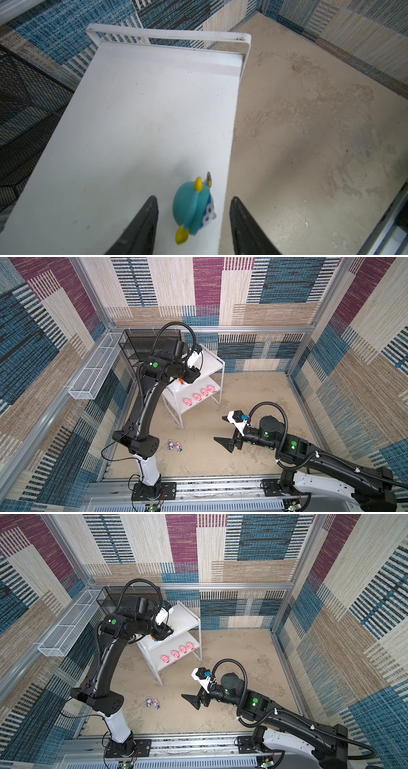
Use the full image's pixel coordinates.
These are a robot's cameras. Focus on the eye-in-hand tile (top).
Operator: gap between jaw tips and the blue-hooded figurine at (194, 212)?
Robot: 0.012 m.
